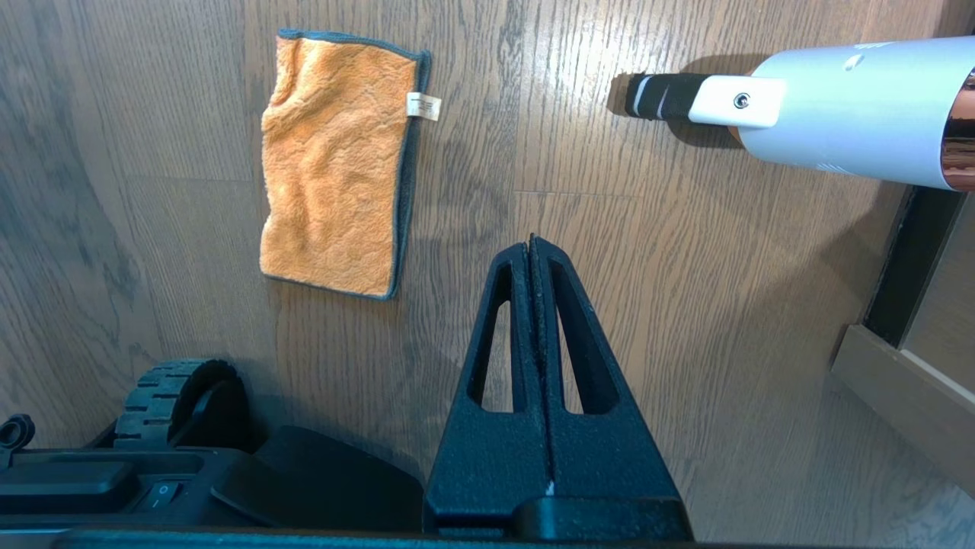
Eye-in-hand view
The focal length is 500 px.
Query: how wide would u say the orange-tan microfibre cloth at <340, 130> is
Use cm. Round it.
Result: around 14 cm
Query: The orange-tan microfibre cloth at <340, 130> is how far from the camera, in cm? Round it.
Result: around 45 cm
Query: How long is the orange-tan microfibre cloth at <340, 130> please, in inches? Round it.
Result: around 9 in
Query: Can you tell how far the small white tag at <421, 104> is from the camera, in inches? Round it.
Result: around 17 in
